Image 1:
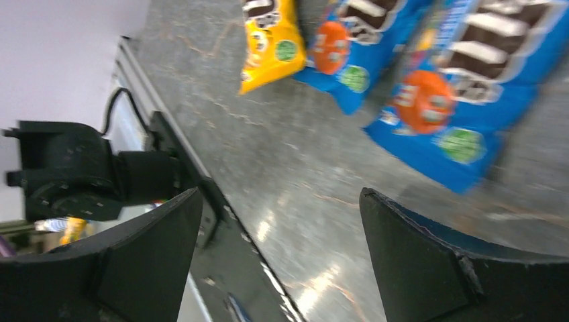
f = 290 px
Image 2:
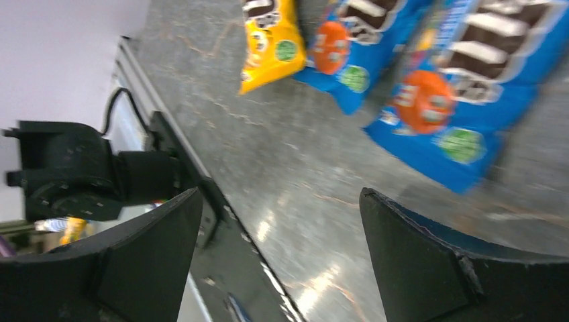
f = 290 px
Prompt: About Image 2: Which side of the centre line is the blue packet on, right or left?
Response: right

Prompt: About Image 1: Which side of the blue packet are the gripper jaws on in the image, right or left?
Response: left

